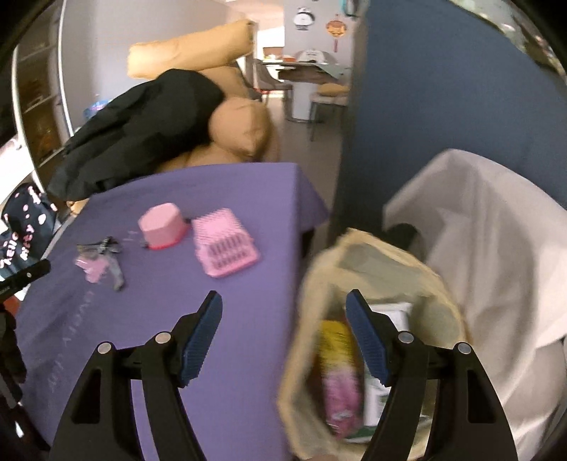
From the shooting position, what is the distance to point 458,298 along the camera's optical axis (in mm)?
194

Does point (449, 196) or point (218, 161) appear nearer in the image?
point (449, 196)

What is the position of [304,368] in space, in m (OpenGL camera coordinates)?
(0.016, -0.104, -0.152)

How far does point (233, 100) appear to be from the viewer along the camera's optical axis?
0.56 metres

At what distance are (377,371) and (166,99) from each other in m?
0.81

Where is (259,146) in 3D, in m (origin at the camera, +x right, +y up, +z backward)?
(-0.058, 0.221, -0.498)

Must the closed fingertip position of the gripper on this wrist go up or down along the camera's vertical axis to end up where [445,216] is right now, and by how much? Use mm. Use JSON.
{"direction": "up", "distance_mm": 70}

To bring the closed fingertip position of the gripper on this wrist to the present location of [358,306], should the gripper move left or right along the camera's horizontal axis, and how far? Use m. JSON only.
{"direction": "right", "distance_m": 0.034}

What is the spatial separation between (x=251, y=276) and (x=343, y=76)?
2.44 metres

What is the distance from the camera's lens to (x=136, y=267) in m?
0.24

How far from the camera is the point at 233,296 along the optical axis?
212 mm

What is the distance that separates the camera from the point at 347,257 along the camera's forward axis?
24.1 cm

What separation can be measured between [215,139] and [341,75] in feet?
6.56

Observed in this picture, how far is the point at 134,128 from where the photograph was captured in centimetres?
50.0

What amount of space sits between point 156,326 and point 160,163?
0.48 m

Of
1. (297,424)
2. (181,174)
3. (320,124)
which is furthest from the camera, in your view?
(320,124)

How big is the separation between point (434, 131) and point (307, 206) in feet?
0.95

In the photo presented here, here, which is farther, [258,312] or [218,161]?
[218,161]

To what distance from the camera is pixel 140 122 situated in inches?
20.06

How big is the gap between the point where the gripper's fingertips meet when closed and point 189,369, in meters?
0.07

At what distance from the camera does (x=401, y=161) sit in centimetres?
32.0

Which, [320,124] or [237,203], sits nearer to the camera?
[237,203]

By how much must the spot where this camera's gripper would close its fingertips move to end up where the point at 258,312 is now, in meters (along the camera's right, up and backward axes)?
(-0.025, -0.034, -0.069)

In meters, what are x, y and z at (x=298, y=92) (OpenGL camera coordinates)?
(0.182, 1.809, -2.288)

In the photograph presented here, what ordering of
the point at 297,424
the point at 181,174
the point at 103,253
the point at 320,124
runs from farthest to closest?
the point at 320,124 → the point at 181,174 → the point at 103,253 → the point at 297,424

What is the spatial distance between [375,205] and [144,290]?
40.4cm

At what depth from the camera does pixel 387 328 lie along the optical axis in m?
0.08
